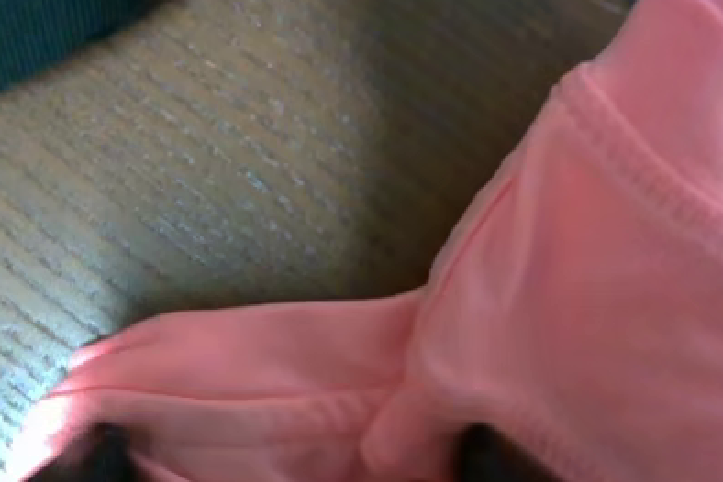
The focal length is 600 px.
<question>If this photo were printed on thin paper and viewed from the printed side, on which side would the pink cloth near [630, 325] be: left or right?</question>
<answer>right</answer>
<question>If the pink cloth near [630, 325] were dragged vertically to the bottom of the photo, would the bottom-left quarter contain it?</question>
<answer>no</answer>
